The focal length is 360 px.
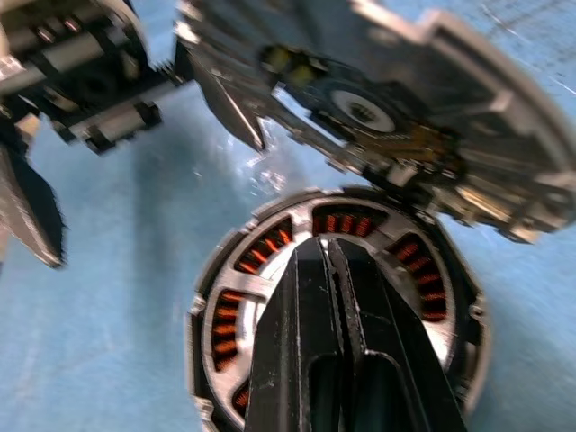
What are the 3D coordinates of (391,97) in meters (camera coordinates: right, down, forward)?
(0.020, -0.022, 0.065)

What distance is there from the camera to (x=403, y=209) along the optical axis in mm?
109

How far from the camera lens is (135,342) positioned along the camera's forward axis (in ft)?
0.522

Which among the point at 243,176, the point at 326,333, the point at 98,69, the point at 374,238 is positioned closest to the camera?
the point at 326,333

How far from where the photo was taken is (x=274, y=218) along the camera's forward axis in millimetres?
125

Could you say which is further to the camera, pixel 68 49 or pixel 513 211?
pixel 68 49

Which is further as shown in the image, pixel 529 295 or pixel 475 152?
pixel 529 295

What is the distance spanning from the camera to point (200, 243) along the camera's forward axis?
0.597 feet

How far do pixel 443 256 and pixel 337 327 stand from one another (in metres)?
0.056

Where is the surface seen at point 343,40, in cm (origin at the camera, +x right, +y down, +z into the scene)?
(0.9, -2.8, 5.5)

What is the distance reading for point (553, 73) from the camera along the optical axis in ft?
0.580

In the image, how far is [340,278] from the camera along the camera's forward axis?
0.075 m

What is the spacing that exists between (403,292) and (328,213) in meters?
0.036

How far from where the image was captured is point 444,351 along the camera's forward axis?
0.093m

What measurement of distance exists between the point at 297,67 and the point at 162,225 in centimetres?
14.8

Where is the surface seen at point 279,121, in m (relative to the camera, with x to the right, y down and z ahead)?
(-0.002, -0.029, 0.107)

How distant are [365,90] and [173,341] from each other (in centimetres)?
13.2

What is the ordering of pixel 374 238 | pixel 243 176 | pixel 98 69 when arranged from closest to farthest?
1. pixel 374 238
2. pixel 98 69
3. pixel 243 176

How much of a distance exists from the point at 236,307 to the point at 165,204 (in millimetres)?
113

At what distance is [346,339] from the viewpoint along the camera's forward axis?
0.206 feet

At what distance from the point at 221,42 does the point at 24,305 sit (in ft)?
0.650

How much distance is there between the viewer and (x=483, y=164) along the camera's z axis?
0.219 feet
